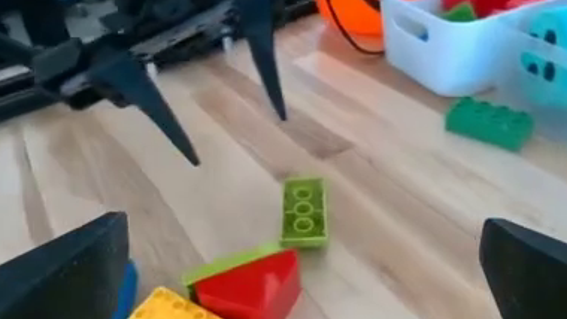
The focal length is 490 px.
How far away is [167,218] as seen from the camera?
38.3cm

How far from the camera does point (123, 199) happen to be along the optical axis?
0.407m

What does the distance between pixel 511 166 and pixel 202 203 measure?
0.823 feet

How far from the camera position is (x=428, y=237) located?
0.345m

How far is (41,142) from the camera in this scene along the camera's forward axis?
0.492m

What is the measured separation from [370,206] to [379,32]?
0.312 metres

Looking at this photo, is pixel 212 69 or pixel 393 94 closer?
pixel 393 94

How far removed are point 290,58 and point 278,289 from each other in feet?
1.209

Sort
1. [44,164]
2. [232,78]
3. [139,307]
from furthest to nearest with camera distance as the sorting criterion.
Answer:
[232,78] > [44,164] > [139,307]

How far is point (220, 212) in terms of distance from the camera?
1.262 feet

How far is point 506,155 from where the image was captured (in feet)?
1.339

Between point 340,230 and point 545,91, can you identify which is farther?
point 545,91

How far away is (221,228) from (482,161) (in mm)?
220

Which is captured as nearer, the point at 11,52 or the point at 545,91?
the point at 545,91

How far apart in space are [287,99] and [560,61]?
250 mm

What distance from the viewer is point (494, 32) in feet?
1.434

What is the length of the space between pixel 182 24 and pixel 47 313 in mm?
245

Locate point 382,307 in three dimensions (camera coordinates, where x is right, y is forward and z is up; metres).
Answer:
(0.061, 0.302, -0.091)

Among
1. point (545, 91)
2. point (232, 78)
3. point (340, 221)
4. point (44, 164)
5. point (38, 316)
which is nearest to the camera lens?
point (38, 316)

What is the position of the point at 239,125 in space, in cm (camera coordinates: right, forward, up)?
(-4.4, 48.4, 3.4)

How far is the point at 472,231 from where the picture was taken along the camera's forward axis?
0.345m

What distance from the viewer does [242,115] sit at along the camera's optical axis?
50.0 centimetres

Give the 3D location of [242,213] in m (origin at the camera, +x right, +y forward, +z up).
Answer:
(-0.033, 0.381, -0.043)
